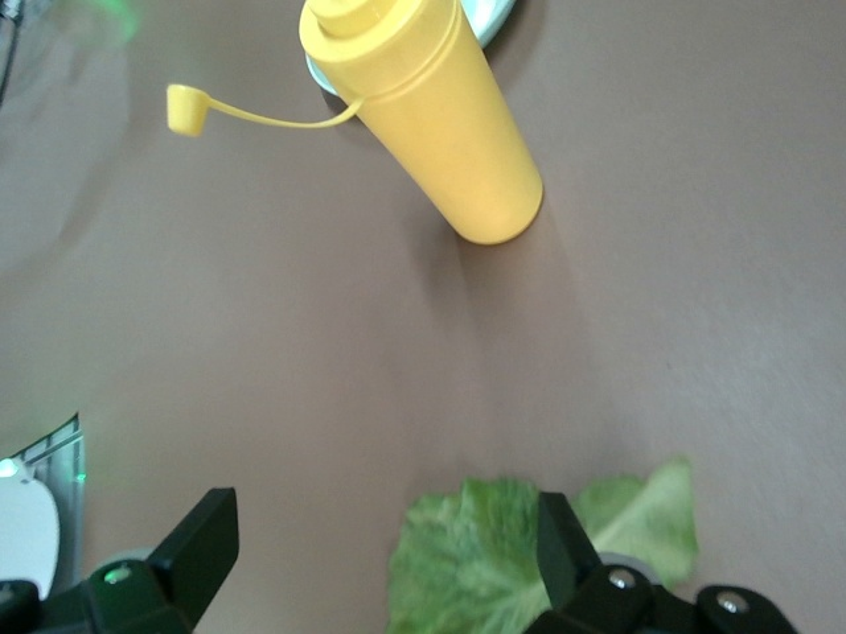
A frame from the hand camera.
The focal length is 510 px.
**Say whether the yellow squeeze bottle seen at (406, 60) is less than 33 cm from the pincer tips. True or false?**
true

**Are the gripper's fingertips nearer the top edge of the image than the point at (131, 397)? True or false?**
false

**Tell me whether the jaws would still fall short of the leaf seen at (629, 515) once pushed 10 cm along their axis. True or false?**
false

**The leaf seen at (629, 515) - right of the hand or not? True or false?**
true

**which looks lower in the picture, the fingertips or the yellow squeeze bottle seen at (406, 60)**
the fingertips

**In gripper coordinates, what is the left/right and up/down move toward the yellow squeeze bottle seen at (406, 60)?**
right by 0.4 cm, up by 15.0 cm

